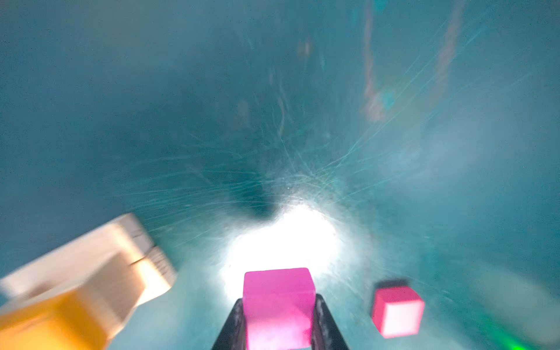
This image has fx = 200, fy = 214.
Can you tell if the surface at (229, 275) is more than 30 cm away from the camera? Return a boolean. false
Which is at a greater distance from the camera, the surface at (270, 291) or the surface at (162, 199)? surface at (162, 199)
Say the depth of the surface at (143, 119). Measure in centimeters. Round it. 11
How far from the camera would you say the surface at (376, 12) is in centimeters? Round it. 11
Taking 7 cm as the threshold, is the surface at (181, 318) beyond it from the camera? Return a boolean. true
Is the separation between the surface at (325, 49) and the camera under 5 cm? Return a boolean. false
